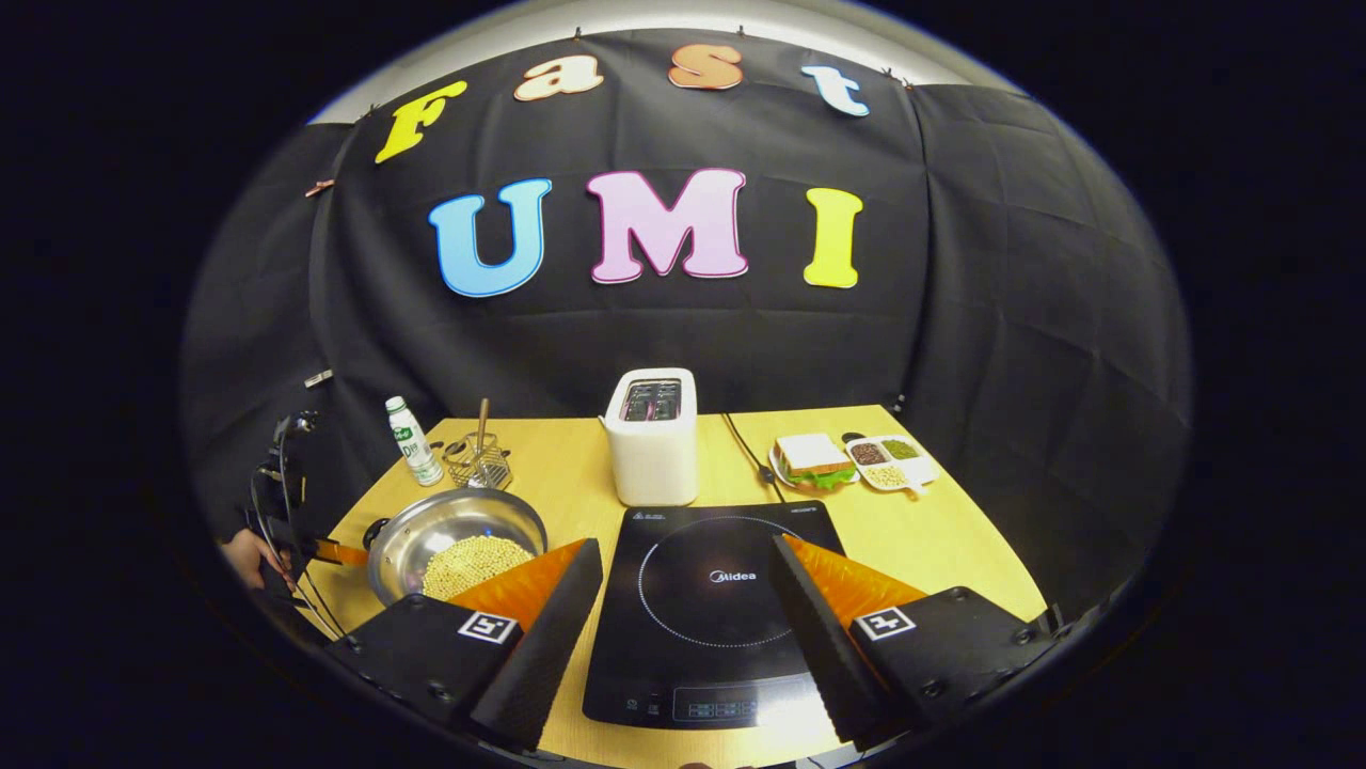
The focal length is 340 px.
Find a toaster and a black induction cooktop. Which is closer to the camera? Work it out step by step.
Toaster: at (652, 409), depth ≈ 50.0 cm
Black induction cooktop: at (666, 628), depth ≈ 26.4 cm
Compare the depths: 26.4 < 50.0
Closer: black induction cooktop
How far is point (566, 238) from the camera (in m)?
0.685
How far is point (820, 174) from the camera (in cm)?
65.2
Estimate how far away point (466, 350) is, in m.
0.768
